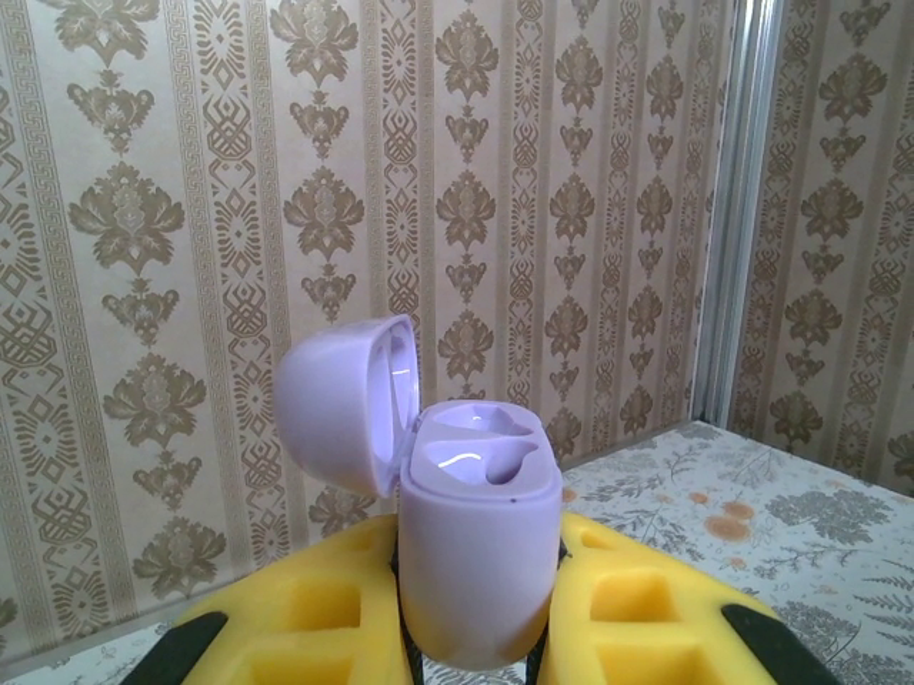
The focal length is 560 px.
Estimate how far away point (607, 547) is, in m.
0.077
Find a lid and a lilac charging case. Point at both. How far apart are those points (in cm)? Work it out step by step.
Lid: pixel (347, 384), depth ≈ 6.5 cm
Lilac charging case: pixel (471, 463), depth ≈ 7.6 cm
Difference in the image plane ≈ 1.9 cm
Depth difference = 7.6 - 6.5 = 1.1 cm
Distance = √(difference in the image plane² + depth difference²) = √(1.9² + 1.1²) = 2.2 cm
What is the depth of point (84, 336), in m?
0.383
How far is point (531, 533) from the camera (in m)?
0.063
